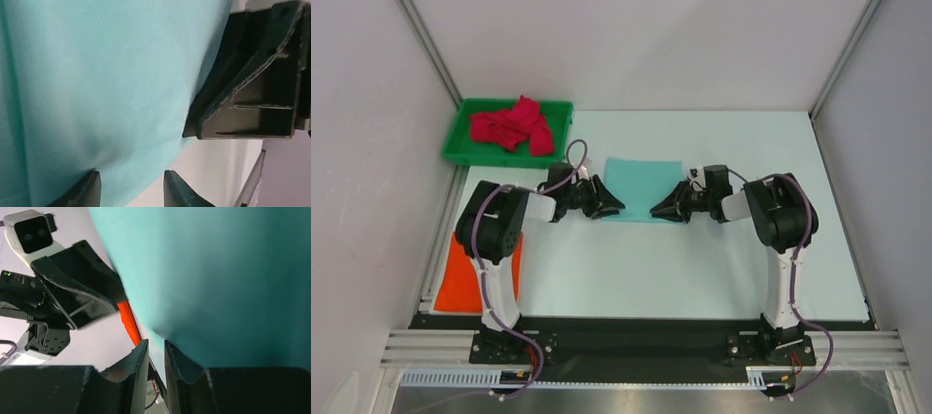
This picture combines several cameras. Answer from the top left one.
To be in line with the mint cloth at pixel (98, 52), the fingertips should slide 1.2 cm left.
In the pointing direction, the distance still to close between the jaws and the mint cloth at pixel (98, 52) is 3.2 cm.
